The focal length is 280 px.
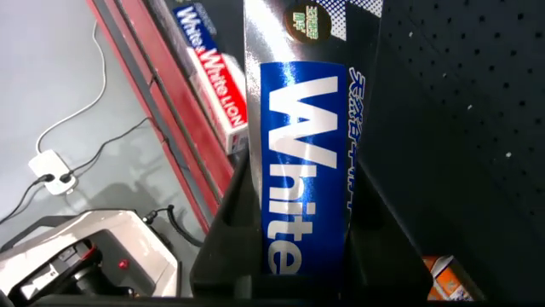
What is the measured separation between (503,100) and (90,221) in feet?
3.535

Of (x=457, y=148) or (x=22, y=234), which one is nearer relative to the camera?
(x=457, y=148)

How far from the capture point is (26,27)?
4.129 feet

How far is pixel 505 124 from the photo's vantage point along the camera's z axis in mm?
334

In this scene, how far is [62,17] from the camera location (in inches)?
51.22

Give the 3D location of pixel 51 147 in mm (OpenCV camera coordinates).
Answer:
(-886, -22, 1138)

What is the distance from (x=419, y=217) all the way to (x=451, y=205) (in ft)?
0.161

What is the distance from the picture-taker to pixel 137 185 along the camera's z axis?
3.675ft

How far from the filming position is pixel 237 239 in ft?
0.252

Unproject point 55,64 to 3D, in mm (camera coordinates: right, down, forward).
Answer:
(-937, -389, 1226)

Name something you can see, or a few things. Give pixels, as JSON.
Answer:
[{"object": "box", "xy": [306, 153]}]

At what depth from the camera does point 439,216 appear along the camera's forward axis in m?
0.332

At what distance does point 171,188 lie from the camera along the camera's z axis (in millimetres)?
1120

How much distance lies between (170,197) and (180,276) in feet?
0.973

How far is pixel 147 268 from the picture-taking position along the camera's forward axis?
3.011 feet

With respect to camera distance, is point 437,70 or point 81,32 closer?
point 437,70

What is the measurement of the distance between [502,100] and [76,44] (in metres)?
1.546

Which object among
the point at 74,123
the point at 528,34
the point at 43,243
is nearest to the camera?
the point at 528,34
